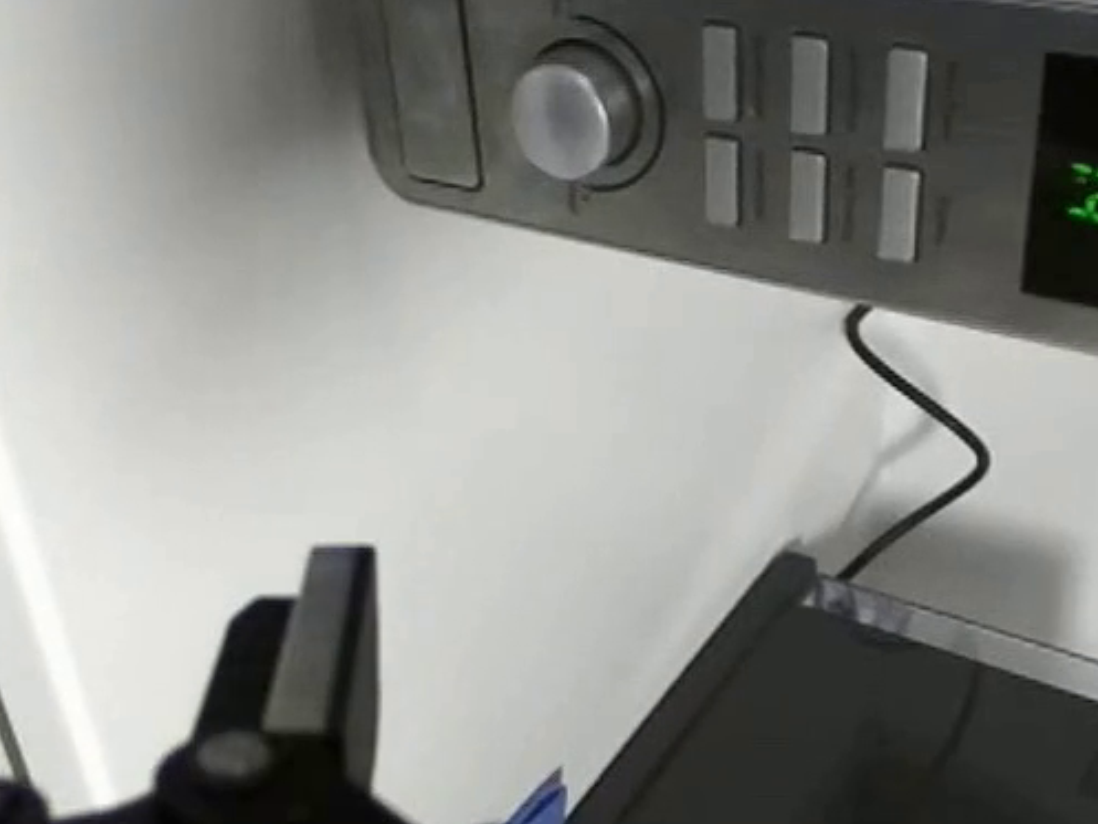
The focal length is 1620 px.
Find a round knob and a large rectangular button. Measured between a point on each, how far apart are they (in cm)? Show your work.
Round knob: pixel (579, 109), depth ≈ 36.8 cm
Large rectangular button: pixel (423, 9), depth ≈ 39.1 cm
Difference across the image ≈ 4.7 cm
Depth difference = 39.1 - 36.8 = 2.3 cm
Distance = √(difference across the image² + depth difference²) = √(4.7² + 2.3²) = 5.2 cm
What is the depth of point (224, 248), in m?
0.41
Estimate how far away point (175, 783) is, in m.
0.11
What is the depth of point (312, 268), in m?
0.44
